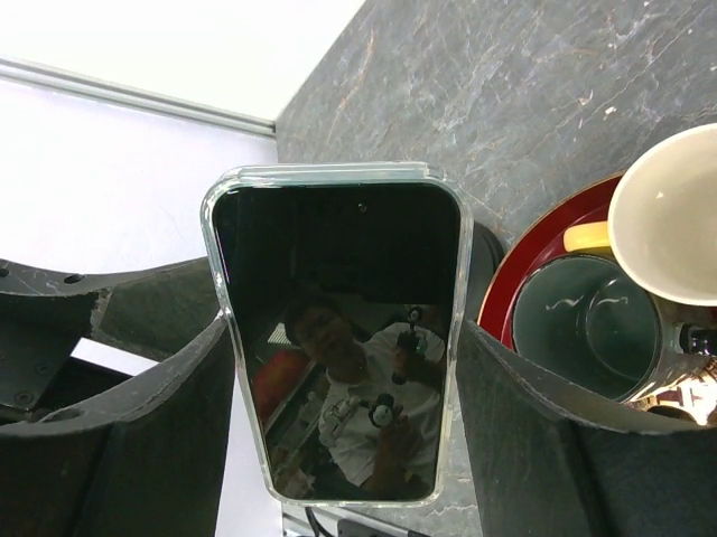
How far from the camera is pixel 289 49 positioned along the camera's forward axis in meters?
0.753

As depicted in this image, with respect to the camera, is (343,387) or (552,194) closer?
(343,387)

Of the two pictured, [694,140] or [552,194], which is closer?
[694,140]

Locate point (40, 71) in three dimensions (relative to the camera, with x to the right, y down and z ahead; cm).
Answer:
(-52.7, -33.2, 72.4)

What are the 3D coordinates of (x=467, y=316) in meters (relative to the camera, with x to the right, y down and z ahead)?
(0.106, 0.044, 0.417)

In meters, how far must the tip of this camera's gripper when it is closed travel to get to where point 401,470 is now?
0.064

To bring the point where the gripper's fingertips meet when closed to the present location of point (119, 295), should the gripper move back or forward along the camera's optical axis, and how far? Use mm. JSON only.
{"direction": "forward", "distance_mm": 38}

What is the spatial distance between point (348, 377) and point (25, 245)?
73.6 centimetres

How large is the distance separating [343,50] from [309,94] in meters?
0.116

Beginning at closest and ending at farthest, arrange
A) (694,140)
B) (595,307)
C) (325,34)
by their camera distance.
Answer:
1. (694,140)
2. (595,307)
3. (325,34)

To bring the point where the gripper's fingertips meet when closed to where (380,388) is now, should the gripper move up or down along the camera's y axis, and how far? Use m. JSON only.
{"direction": "down", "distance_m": 0.021}

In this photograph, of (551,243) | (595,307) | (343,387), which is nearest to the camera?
(343,387)

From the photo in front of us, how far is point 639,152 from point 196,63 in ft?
2.356

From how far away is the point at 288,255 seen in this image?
12.8 cm

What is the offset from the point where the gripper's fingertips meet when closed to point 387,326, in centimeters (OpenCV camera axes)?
(1.2, -0.3, -0.9)

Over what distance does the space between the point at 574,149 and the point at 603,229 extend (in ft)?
0.487

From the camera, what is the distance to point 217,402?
11.8 cm

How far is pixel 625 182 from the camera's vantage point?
8.56 inches

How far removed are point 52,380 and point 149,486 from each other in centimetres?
14.5

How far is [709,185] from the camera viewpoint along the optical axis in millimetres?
212

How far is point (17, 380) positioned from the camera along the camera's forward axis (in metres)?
0.181

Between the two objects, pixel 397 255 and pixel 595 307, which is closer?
pixel 397 255

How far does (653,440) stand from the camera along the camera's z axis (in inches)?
2.00

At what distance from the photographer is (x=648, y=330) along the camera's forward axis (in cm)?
27.8

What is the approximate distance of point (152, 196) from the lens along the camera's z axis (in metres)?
0.799

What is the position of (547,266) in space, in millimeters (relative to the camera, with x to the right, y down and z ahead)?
(117, -2, 267)

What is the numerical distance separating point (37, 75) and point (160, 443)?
0.883 m
